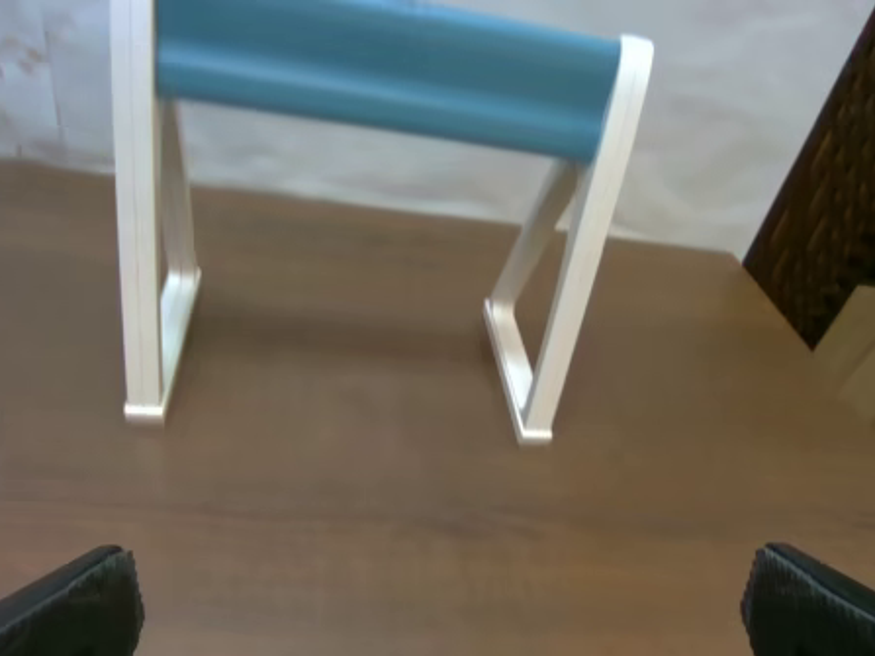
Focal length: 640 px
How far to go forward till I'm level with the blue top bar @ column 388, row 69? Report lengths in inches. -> 12.8 in.
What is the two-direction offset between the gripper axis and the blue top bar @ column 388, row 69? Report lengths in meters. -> Left: 0.036 m; up: 0.046 m.
